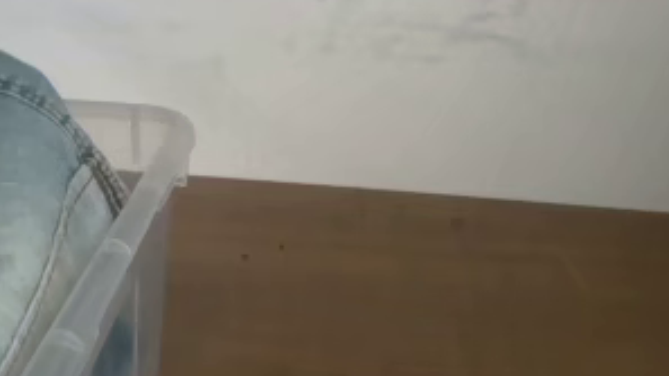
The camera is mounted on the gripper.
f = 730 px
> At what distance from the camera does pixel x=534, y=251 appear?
55.8 centimetres.
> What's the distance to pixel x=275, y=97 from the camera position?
60.3 centimetres or so.
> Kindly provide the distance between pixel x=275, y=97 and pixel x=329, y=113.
Around 4.6 centimetres, point to point.
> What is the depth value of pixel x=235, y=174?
The depth is 63.0 centimetres.
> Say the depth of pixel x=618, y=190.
It's about 63.7 centimetres away.
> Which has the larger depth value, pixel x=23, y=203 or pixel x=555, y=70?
Pixel x=555, y=70 is further away.
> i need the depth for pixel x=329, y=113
The depth is 60.9 centimetres.
